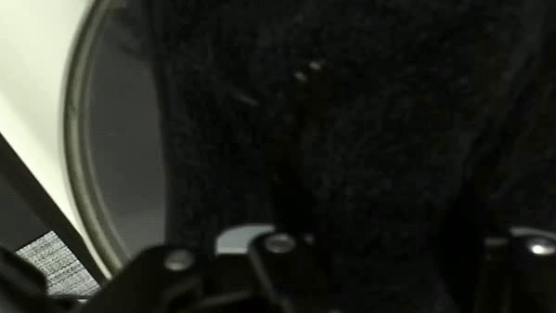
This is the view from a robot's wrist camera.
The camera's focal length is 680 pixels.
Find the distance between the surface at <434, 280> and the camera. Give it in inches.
6.1 in
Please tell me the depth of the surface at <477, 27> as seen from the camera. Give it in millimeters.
131 mm
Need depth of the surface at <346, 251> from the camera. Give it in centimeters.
14.9 cm
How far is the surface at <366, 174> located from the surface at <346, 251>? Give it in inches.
0.8 in
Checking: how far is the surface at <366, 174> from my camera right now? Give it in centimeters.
14.1 cm
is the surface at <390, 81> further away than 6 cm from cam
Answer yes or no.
yes
